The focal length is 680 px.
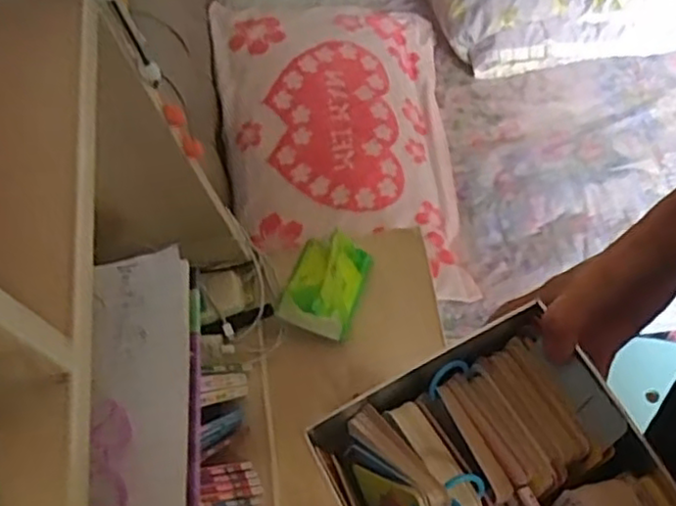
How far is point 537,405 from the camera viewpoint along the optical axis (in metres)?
0.44

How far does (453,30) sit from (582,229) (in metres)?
0.51

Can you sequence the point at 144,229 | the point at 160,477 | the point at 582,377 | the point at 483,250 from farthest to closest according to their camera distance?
the point at 483,250
the point at 144,229
the point at 160,477
the point at 582,377

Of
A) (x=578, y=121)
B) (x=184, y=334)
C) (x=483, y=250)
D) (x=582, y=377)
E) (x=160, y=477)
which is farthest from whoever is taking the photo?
(x=578, y=121)

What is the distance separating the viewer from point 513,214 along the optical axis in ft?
4.19

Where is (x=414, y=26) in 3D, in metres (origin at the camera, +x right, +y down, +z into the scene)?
(0.175, -0.488, 1.535)

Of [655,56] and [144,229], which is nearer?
[144,229]

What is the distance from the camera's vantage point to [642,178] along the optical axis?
131.2cm

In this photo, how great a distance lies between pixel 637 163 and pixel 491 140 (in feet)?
0.98

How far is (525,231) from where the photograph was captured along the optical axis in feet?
4.12

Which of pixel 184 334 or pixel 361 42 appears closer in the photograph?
pixel 184 334

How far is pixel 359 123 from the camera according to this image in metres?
1.30

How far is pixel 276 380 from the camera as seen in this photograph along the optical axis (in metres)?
0.85

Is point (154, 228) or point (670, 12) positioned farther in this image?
point (670, 12)

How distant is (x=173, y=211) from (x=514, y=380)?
0.49 metres

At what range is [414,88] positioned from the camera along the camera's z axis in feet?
4.78

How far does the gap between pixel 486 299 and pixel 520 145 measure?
1.211 ft

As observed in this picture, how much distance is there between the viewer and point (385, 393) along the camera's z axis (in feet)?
1.47

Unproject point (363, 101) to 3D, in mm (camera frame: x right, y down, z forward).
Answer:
(56, -286, 1346)

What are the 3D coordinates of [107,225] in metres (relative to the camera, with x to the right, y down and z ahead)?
(-0.243, -0.026, 0.783)

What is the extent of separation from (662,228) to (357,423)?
23.9 cm

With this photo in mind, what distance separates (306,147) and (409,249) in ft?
1.36

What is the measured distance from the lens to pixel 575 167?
4.358ft
